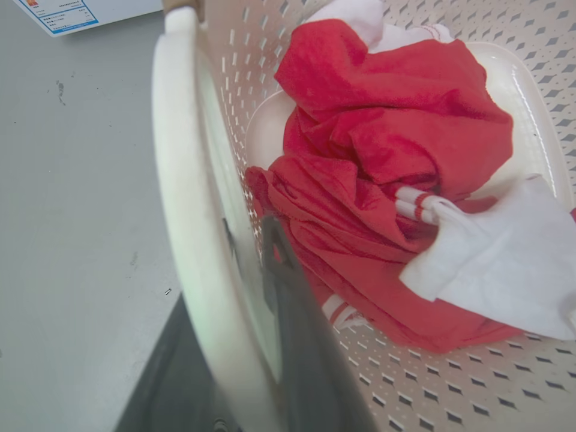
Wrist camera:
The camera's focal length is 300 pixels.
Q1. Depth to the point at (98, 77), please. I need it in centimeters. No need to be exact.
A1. 43

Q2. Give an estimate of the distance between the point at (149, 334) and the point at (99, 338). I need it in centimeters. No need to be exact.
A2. 8

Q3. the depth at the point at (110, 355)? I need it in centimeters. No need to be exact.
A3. 40

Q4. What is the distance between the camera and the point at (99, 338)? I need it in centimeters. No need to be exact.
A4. 40

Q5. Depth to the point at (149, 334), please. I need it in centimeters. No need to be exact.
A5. 41

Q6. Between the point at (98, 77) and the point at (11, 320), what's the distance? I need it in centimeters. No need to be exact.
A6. 40

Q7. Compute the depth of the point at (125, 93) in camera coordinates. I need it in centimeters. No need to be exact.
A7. 43

